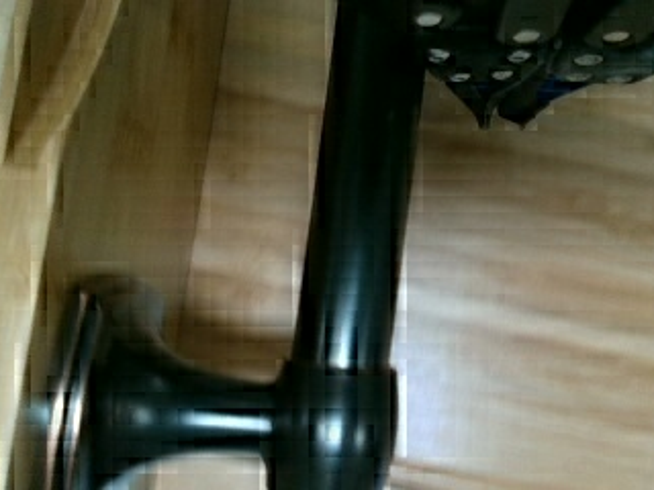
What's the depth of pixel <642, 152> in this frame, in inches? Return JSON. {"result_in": 7.7}
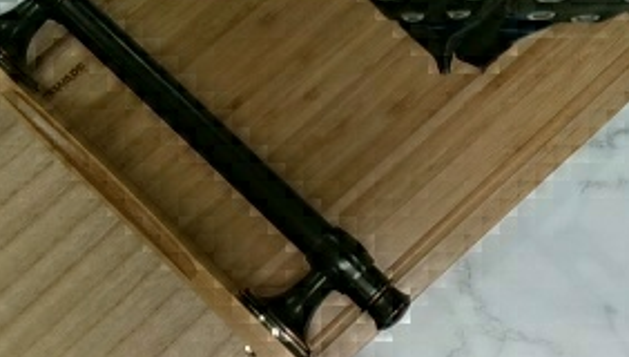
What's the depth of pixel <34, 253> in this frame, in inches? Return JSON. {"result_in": 17.1}
